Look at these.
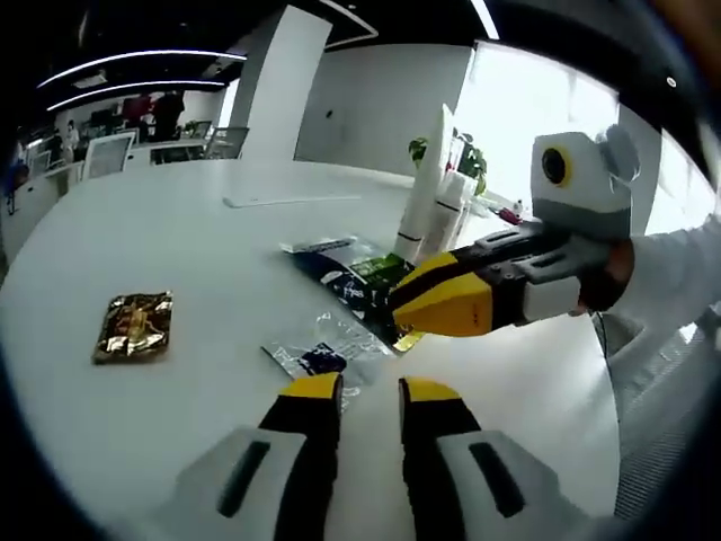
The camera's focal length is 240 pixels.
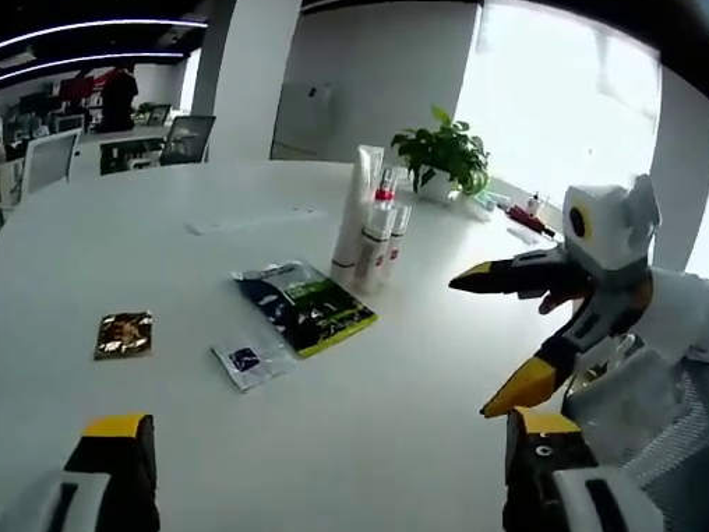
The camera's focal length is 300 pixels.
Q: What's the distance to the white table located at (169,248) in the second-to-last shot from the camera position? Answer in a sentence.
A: The depth is 7.2 inches.
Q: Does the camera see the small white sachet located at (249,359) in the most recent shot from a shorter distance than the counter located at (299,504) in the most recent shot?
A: No.
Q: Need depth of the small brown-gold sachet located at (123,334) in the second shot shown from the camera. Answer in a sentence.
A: It's roughly 8.8 inches from the lens.
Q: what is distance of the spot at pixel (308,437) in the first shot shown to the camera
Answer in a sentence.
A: The spot at pixel (308,437) in the first shot shown sits about 2.4 inches away.
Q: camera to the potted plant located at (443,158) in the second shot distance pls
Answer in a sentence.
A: It's about 38.7 inches away.
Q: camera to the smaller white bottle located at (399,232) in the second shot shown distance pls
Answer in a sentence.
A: It's 15.4 inches away.
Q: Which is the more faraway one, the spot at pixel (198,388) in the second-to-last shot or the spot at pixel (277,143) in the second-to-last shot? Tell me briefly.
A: the spot at pixel (277,143) in the second-to-last shot
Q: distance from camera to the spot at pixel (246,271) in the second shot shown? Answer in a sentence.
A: It's roughly 14.7 inches from the lens.
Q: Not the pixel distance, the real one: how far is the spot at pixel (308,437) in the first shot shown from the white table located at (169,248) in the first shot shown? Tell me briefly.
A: Just about 9.1 inches.
